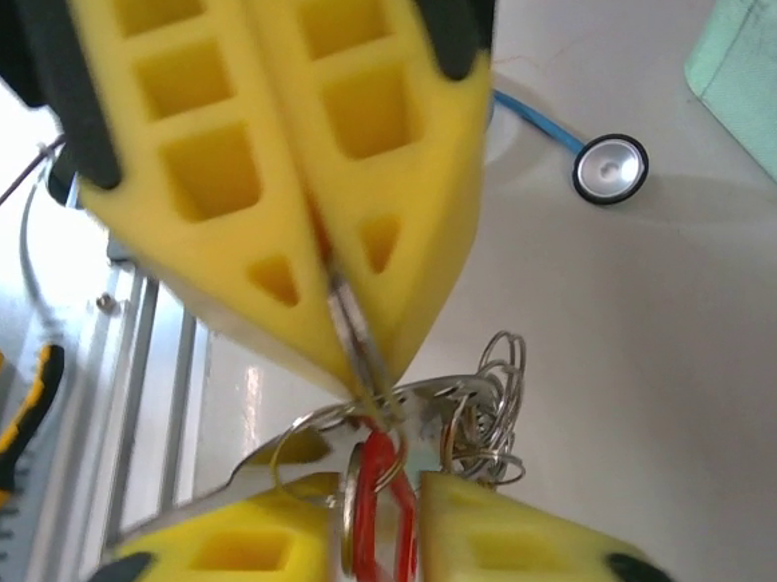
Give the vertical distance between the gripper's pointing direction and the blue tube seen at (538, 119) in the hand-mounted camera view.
1 inch up
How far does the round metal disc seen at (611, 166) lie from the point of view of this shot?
~13 inches
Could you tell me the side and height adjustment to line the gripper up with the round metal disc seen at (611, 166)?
6 inches right, then 0 inches up
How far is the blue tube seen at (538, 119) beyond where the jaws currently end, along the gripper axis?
~13 inches
